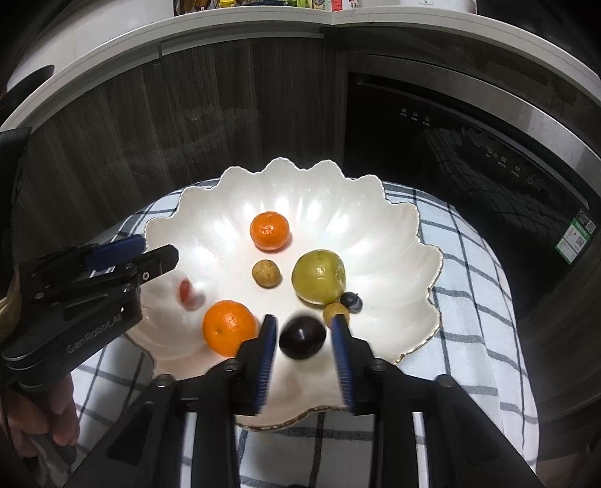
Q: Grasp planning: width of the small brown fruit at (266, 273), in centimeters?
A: Best guess: 3cm.
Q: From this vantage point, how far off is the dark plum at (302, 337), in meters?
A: The dark plum at (302, 337) sits about 0.11m away.
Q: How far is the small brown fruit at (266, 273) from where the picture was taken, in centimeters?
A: The depth is 21cm.
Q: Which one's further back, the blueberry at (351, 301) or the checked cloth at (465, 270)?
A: My answer is the checked cloth.
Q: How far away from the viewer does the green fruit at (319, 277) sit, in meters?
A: The depth is 0.19m.
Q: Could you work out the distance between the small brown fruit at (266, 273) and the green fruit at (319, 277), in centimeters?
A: 6cm or so.
